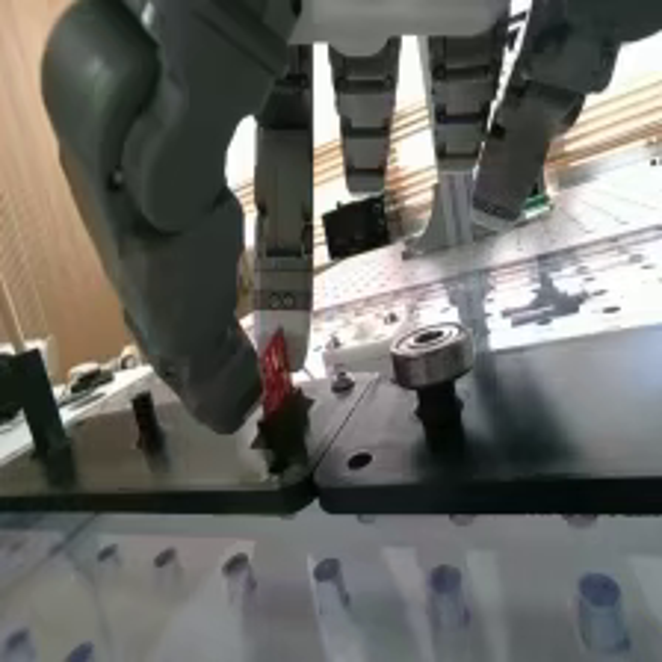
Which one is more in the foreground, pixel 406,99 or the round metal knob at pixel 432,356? The round metal knob at pixel 432,356
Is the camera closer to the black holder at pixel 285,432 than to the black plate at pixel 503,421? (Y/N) N
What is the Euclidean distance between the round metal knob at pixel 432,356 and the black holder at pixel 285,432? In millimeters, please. 56 mm
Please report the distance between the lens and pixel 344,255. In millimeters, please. 2769 mm
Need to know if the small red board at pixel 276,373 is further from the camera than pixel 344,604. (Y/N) Y
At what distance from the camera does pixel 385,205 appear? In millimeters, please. 2759 mm
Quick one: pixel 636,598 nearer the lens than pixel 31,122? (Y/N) Y
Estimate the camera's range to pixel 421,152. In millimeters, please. 2680 mm
